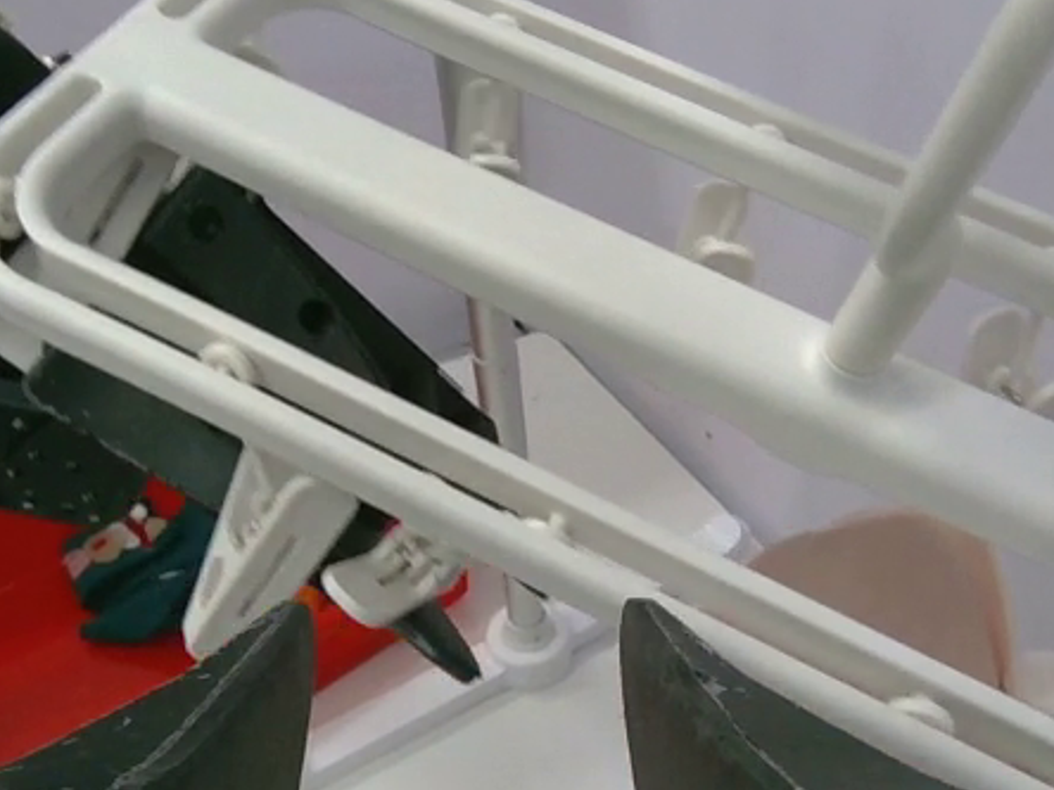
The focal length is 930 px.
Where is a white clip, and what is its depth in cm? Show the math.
Location: (407, 572)
Opposite edges: (377, 546), (413, 608)
Span in the image = sqrt((413 - 377)^2 + (608 - 546)^2) = 72 px
Actual span: about 1.6 cm
Distance from the camera = focal length * actual span / span in the image = 930 * 1.6 / 72 = 20.7 cm
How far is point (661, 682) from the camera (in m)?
0.115
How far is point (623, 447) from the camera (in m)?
0.800
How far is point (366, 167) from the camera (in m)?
0.200
